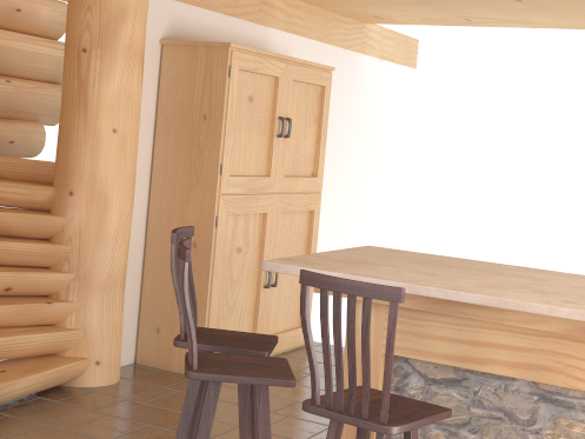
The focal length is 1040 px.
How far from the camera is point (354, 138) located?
36.5ft

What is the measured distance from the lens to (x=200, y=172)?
24.5 feet

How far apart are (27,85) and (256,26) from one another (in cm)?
203

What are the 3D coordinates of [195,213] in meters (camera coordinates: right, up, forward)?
(-0.70, 0.04, 7.50)

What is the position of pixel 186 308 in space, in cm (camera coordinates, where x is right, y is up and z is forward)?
(-40, -34, 396)

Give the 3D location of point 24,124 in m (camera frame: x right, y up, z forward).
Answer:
(-2.13, 0.76, 8.16)

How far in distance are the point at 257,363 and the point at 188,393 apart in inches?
19.8

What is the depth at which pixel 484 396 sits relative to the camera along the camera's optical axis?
4.11 metres

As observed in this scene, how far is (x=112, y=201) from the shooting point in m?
6.96

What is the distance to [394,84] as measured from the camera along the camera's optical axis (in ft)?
39.4

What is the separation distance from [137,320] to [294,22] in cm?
332

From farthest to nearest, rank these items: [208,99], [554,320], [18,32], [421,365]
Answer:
[18,32]
[208,99]
[421,365]
[554,320]

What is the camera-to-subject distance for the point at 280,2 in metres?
9.22

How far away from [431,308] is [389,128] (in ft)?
26.4

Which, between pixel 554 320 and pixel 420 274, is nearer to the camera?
pixel 554 320

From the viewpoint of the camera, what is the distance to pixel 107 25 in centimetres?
681

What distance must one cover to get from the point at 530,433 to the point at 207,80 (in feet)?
13.5

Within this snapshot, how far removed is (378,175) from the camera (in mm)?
11856

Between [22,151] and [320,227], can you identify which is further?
[320,227]

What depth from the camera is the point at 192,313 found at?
4.28 meters

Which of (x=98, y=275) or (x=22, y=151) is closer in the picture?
(x=98, y=275)

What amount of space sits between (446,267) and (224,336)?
3.41ft

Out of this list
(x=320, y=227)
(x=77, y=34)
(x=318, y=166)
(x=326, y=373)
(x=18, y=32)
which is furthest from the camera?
(x=320, y=227)
